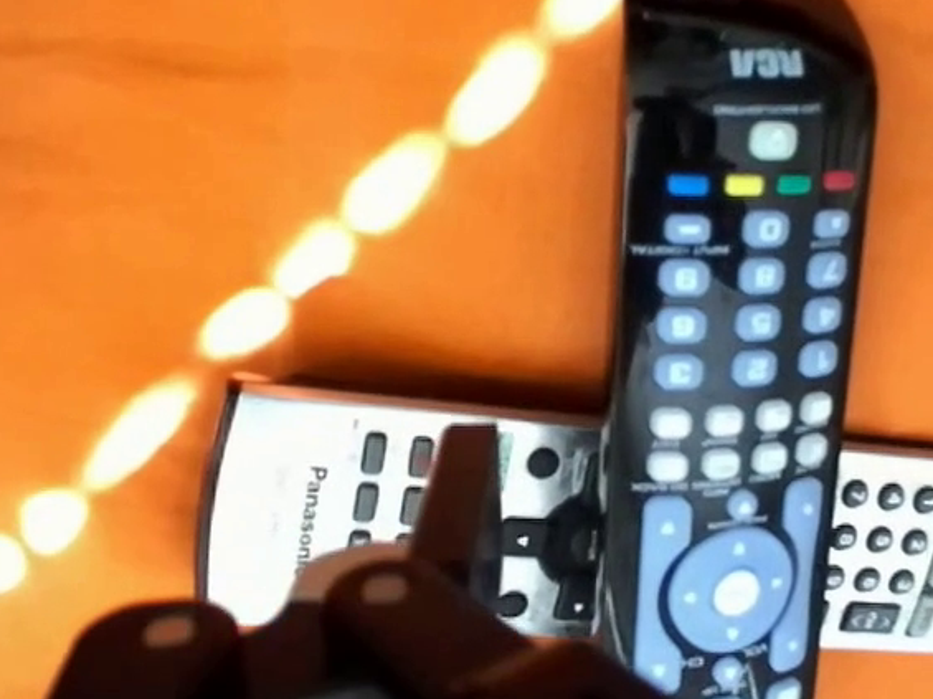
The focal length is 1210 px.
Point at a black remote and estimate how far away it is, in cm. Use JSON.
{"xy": [747, 50], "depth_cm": 19.4}
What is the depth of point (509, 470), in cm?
23.7
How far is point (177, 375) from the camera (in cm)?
23.6
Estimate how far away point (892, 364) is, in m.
0.25
